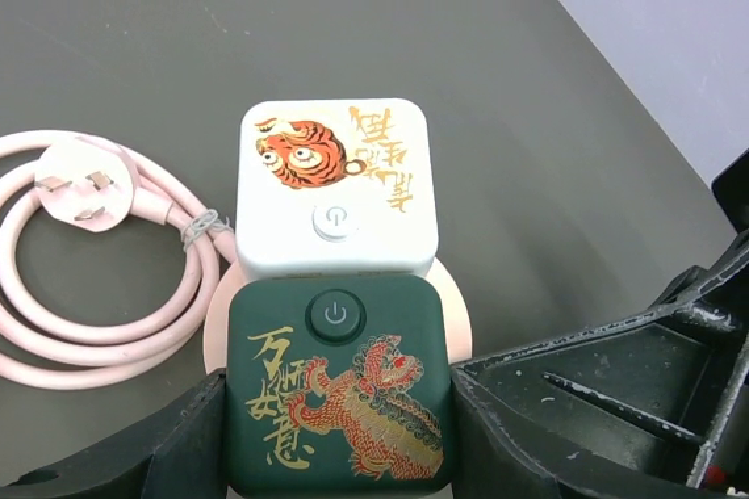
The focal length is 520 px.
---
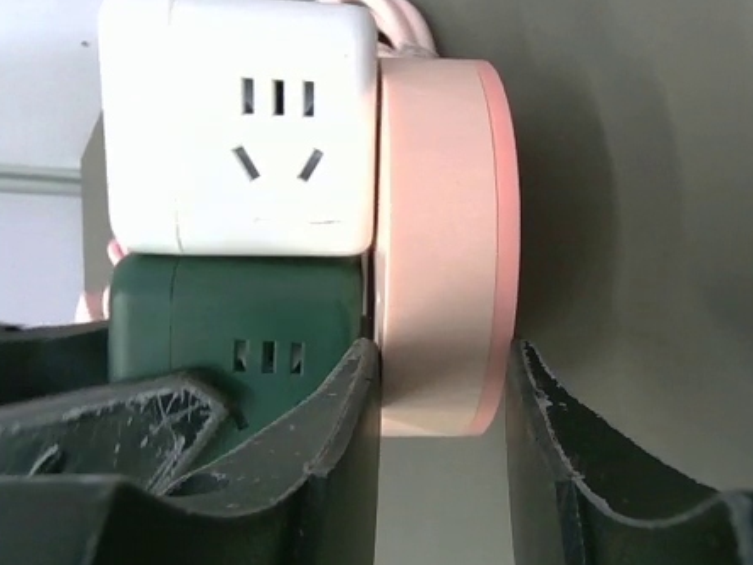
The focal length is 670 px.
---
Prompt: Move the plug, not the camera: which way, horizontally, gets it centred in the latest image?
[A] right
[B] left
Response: A

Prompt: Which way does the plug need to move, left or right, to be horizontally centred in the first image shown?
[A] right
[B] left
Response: A

